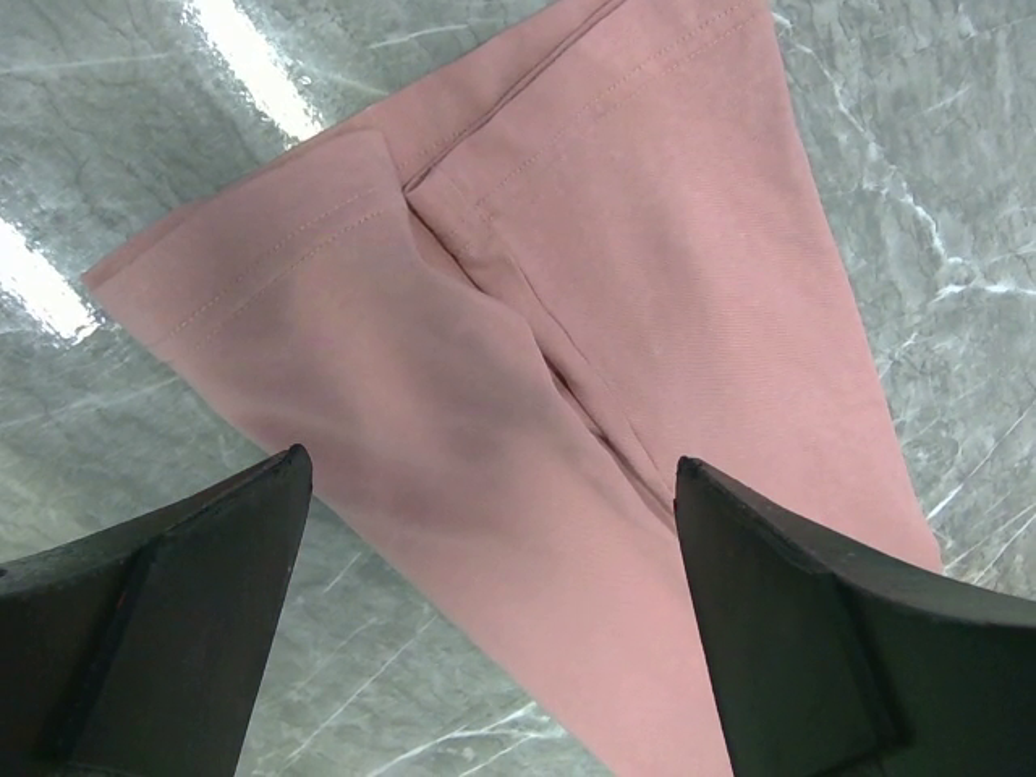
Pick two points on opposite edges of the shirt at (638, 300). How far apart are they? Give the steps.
Actual span ≈ 22.8 cm
Edge pixels: (381, 552), (800, 143)
Span in pixels = √((800 − 381)² + (552 − 143)²) = 586 px
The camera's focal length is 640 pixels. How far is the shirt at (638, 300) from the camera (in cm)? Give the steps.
Distance = focal length × actual span ÷ span in pixels = 640 × 22.8 ÷ 586 = 24.9 cm
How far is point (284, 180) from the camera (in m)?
0.187
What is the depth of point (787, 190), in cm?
24.8
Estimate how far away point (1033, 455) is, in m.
0.412
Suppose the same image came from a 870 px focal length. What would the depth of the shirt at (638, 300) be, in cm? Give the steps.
Distance = focal length × actual span ÷ span in pixels = 870 × 22.8 ÷ 586 = 33.8 cm
